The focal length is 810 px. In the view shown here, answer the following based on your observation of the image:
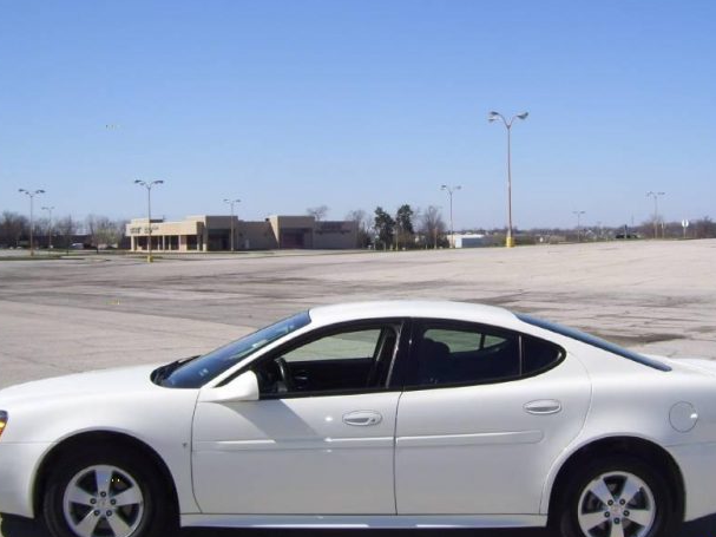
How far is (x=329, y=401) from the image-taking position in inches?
177

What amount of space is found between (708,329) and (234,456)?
13.8 meters

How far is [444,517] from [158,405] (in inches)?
66.7

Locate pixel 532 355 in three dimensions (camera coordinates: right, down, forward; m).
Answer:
(1.01, 0.50, 4.73)

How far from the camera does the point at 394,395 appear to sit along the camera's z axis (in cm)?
452

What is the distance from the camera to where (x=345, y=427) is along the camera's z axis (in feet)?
14.6

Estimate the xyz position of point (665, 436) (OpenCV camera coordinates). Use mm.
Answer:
(1689, 919, 4518)

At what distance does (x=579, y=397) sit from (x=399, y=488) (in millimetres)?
1117

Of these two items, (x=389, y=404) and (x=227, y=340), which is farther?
(x=227, y=340)

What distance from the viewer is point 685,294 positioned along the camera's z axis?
24910mm

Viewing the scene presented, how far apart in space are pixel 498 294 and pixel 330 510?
22290 millimetres

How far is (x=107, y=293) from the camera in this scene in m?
31.3

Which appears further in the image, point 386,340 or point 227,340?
point 227,340

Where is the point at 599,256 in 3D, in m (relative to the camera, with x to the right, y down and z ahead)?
(12.60, -0.62, 42.54)

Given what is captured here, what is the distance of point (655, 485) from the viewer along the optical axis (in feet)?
14.8

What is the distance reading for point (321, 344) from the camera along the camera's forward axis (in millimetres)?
5726

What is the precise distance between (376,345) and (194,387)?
3.57 ft

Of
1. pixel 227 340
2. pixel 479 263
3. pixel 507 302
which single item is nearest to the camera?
pixel 227 340

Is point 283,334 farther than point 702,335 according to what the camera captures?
No

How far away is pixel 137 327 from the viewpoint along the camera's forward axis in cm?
1747

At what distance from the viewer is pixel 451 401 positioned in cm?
449

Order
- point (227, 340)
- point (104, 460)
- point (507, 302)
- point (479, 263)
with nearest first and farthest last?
1. point (104, 460)
2. point (227, 340)
3. point (507, 302)
4. point (479, 263)

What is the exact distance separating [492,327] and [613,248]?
48.2 m
